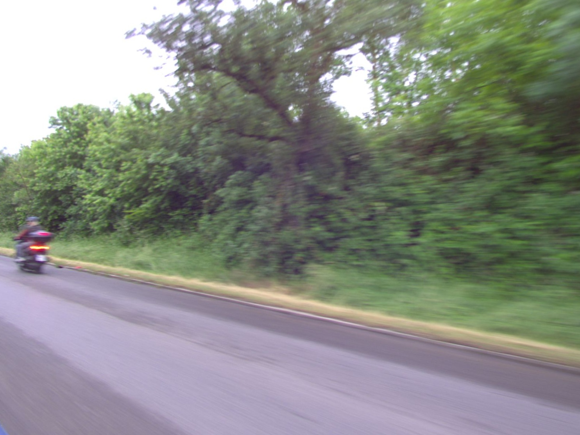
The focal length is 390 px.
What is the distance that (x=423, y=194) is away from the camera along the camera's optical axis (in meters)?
10.3

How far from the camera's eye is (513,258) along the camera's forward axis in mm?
7949

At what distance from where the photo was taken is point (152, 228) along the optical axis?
60.3 feet

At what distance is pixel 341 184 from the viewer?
10877 millimetres

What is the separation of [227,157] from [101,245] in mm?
8749

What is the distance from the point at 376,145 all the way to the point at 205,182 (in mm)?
9652

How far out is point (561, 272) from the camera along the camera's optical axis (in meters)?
7.25

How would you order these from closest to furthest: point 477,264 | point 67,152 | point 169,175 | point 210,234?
point 477,264, point 210,234, point 169,175, point 67,152

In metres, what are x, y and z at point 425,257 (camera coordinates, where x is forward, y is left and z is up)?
(9.12, -3.13, -0.90)

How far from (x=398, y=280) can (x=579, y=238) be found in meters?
3.66

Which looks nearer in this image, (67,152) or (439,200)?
(439,200)

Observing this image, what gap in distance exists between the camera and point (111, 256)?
16.3 metres

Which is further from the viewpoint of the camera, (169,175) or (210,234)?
(169,175)

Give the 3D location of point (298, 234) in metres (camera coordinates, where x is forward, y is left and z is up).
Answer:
(10.77, -0.23, -0.45)

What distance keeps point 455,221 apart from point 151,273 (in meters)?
9.41

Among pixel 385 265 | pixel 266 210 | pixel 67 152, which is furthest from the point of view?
pixel 67 152

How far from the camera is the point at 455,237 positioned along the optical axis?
9053mm

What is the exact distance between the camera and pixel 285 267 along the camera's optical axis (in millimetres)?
11199

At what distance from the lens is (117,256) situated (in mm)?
15492

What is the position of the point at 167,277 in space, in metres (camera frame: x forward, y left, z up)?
(12.75, 4.05, -1.91)

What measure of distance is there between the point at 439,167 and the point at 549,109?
273 centimetres

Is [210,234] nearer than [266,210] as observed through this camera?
No

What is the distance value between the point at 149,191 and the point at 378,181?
508 inches
